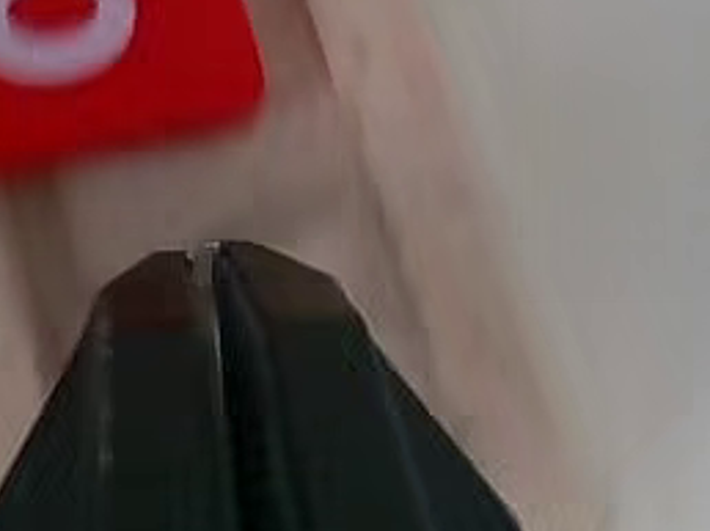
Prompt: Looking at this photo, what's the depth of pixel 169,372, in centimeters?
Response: 7.0 centimeters

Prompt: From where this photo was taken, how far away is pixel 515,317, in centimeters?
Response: 11.0 centimeters

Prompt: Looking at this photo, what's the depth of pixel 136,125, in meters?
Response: 0.098 meters

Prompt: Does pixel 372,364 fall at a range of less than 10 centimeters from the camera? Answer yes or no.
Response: yes

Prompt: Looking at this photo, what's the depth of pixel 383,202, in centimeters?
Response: 10.7 centimeters

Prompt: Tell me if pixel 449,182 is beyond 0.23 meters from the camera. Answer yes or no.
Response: no

